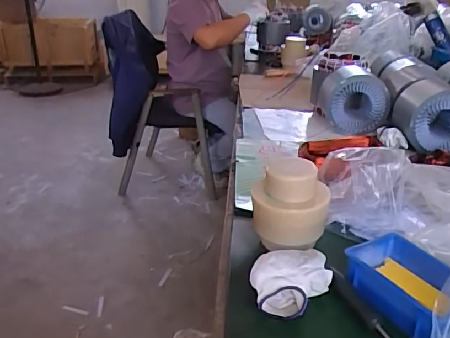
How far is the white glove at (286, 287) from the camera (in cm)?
55.8
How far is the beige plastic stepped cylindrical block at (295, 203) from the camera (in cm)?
64.4
